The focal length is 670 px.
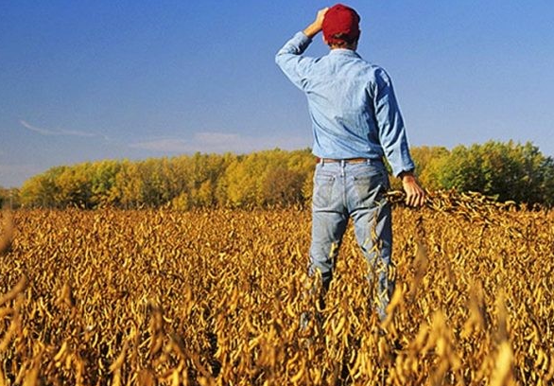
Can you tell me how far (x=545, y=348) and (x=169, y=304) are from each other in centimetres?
237

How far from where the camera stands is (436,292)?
309 centimetres

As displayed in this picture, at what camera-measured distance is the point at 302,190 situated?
110 feet

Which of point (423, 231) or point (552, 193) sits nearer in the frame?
point (423, 231)

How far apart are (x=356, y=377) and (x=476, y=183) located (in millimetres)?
36798

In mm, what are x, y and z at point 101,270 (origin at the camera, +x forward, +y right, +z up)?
(4826, -1255, -551)

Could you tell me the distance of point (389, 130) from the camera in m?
3.62

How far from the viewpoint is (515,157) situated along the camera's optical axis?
4001 cm

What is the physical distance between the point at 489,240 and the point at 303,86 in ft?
13.9

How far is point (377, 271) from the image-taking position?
267 cm

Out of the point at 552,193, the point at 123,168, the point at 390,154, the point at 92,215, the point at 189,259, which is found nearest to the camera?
the point at 390,154

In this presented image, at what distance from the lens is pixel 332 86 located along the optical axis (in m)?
3.76

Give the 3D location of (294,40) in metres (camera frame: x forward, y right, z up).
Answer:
(4.15, 0.11, 0.94)

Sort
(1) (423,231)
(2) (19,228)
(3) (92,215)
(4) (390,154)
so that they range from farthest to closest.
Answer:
(3) (92,215)
(2) (19,228)
(4) (390,154)
(1) (423,231)

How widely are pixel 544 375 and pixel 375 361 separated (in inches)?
20.9

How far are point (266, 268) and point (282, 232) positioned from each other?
413cm

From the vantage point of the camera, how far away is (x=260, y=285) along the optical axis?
4226 millimetres

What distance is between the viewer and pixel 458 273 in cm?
455

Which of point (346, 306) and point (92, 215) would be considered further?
point (92, 215)

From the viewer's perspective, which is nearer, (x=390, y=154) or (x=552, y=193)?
(x=390, y=154)

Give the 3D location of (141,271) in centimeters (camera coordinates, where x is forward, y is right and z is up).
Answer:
(506, -102, -59)

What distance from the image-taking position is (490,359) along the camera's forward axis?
50.5 inches

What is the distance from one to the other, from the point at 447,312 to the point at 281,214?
29.6 ft
